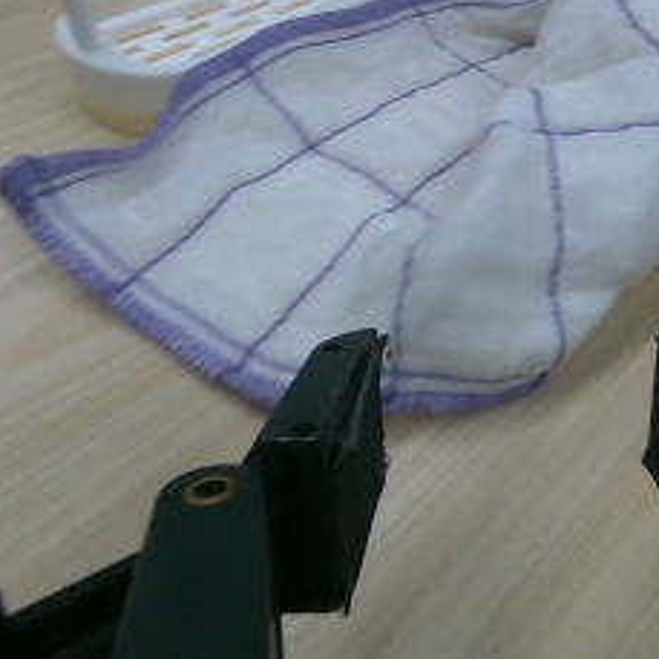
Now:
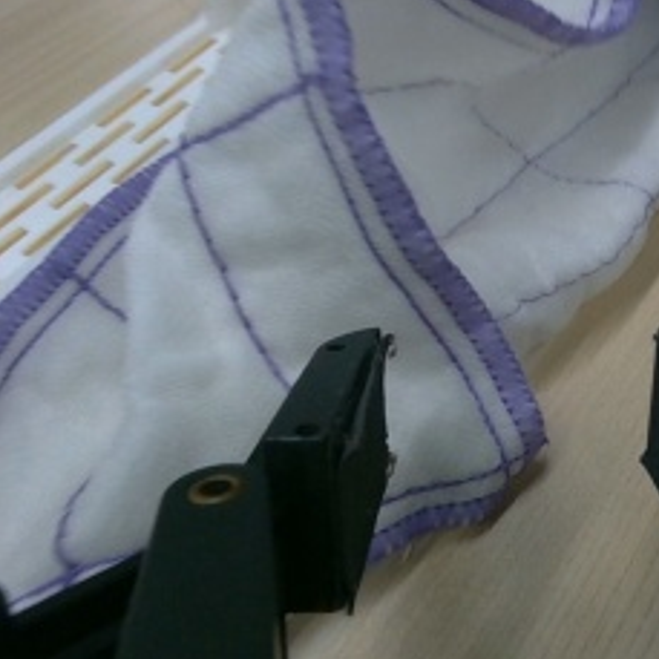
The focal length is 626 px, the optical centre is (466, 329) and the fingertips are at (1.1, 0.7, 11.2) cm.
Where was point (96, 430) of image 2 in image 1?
[244, 160]
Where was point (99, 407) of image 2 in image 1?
[248, 148]
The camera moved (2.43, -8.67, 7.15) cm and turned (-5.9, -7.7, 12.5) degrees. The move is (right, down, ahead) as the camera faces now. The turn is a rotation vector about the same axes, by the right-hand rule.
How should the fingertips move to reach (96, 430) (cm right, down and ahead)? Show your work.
Match in image 1: (244, 160)
Lens distortion: small
Corrected for the turn = (244, 160) rotated by (5.9, 7.7, -12.5) degrees = (292, 141)
Parallax in y = 141 - 430 = -289 px
Pixels from centre = 141 - 329 = -188 px
Depth = (focal length * move down - pixels from centre * move ahead) / parallax = (626 * (-8.67) - (-188) * 7.15) / (-289) = (-5427.42 - (-1344.2)) / (-289) = -4083.22 / (-289) = 14.1 cm
Right of the camera = (x - centre x) * depth / focal length = (96 - 466) * 14.1 / 626 = -8.3 cm
Down from the camera = (y - centre y) * depth / focal length = (430 - 329) * 14.1 / 626 = 2.3 cm
From the fingertips = (right, down, depth) - fingertips = (-8.3, 2.3, 14.1) - (1.1, 0.7, 11.2) = (-9.4, 1.6, 2.9) cm
Between the fingers? no
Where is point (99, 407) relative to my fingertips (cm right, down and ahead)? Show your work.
Match in image 1: (248, 148)
Lens distortion: small
Corrected for the turn = (248, 148) rotated by (5.9, 7.7, -12.5) degrees = (293, 128)
Parallax in y = 128 - 407 = -279 px
Pixels from centre = 128 - 329 = -201 px
Depth = (focal length * move down - pixels from centre * move ahead) / parallax = (626 * (-8.67) - (-201) * 7.15) / (-279) = (-5427.42 - (-1437.15)) / (-279) = -3990.27 / (-279) = 14.3 cm
Right of the camera = (x - centre x) * depth / focal length = (99 - 466) * 14.3 / 626 = -8.4 cm
Down from the camera = (y - centre y) * depth / focal length = (407 - 329) * 14.3 / 626 = 1.8 cm
From the fingertips = (right, down, depth) - fingertips = (-8.4, 1.8, 14.3) - (1.1, 0.7, 11.2) = (-9.5, 1.1, 3.1) cm
Between the fingers? no
